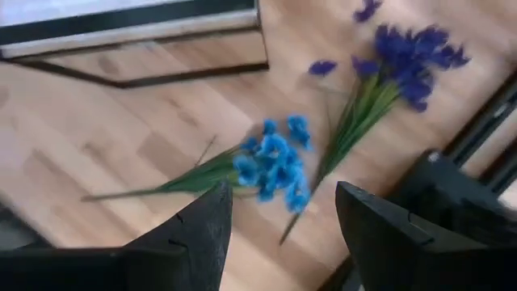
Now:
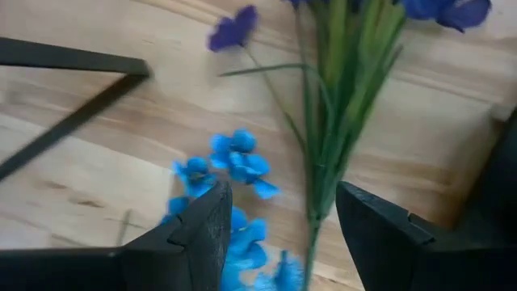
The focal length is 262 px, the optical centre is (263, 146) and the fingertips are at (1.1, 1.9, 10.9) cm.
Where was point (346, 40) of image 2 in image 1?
[370, 96]
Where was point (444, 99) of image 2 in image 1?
[399, 140]
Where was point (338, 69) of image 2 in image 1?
[363, 107]
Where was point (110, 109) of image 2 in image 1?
[235, 76]
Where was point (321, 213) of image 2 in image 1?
[327, 171]
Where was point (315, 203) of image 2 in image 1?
[327, 164]
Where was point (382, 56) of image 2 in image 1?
[382, 109]
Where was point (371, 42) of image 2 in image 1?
[380, 101]
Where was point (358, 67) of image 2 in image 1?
[371, 109]
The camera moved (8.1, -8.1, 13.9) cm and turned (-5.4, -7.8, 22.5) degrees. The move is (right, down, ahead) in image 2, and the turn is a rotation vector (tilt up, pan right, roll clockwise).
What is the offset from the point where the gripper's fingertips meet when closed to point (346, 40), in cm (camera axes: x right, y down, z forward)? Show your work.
Match in image 1: (370, 96)
Lens distortion: small
Without the rotation = (370, 96) rotated by (5.4, 7.8, -22.5) degrees = (382, 18)
Disparity in x = 382 − 346 = 36 px
Pixels from centre = 382 − 263 = 119 px
Depth = (focal length × move right − pixels from centre × move ahead) ÷ disparity = (262 × 8.1 − 119 × 13.9) ÷ 36 = (2122.2 − 1654.1) ÷ 36 = 468.1 ÷ 36 = 13.0 cm
Right of the camera = (x − centre x) × depth ÷ focal length = (346 − 263) × 13.0 ÷ 262 = 4.1 cm
Down from the camera = (y − centre y) × depth ÷ focal length = (40 − 146) × 13.0 ÷ 262 = -5.3 cm
Offset = (right, down, depth) − fingertips = (4.1, -5.3, 13.0) − (1.1, 1.9, 10.9) = (3.0, -7.2, 2.1) cm
Between the fingers? no
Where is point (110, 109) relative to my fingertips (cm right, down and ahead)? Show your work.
Match in image 1: (235, 76)
Lens distortion: small
Without the rotation = (235, 76) rotated by (5.4, 7.8, -22.5) degrees = (240, 60)
Disparity in x = 240 − 110 = 130 px
Pixels from centre = 240 − 263 = -23 px
Depth = (focal length × move right − pixels from centre × move ahead) ÷ disparity = (262 × 8.1 − (-23) × 13.9) ÷ 130 = (2122.2 − (-319.7)) ÷ 130 = 2441.9 ÷ 130 = 18.8 cm
Right of the camera = (x − centre x) × depth ÷ focal length = (110 − 263) × 18.8 ÷ 262 = -11.0 cm
Down from the camera = (y − centre y) × depth ÷ focal length = (109 − 146) × 18.8 ÷ 262 = -2.7 cm
Offset = (right, down, depth) − fingertips = (-11.0, -2.7, 18.8) − (1.1, 1.9, 10.9) = (-12.1, -4.6, 7.9) cm
Between the fingers? no
